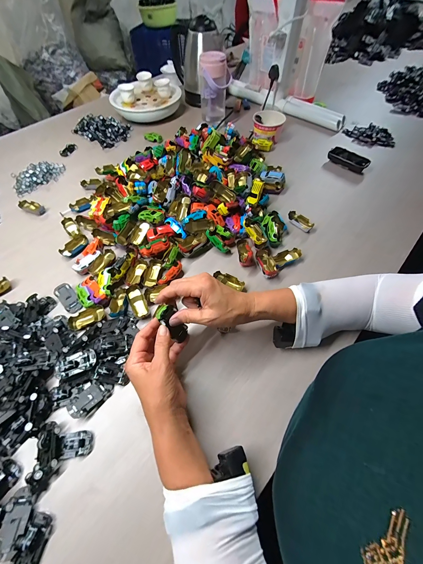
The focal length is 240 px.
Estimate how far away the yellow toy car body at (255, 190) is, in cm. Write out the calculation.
Endpoints: (259, 179), (250, 205)
Physical size: about 6.6 cm
Apparent size = sqrt((259 - 250)^2 + (205 - 179)^2) = 28 px
Depth = focal length * physical size / apparent size = 240 * 6.6 / 28 = 56.6 cm
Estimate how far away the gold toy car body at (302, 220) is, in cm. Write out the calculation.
Endpoints: (288, 213), (312, 229)
Physical size: about 6.8 cm
Apparent size = sqrt((312 - 288)^2 + (229 - 213)^2) = 29 px
Depth = focal length * physical size / apparent size = 240 * 6.8 / 29 = 56.3 cm
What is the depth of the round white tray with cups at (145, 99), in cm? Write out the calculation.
Endpoints: (109, 102), (182, 91)
Physical size: about 26.1 cm
Apparent size = sqrt((182 - 109)^2 + (102 - 91)^2) = 74 px
Depth = focal length * physical size / apparent size = 240 * 26.1 / 74 = 84.6 cm
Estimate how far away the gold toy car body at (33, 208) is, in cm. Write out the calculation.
Endpoints: (18, 203), (45, 212)
Physical size: about 7.4 cm
Apparent size = sqrt((45 - 18)^2 + (212 - 203)^2) = 28 px
Depth = focal length * physical size / apparent size = 240 * 7.4 / 28 = 63.4 cm
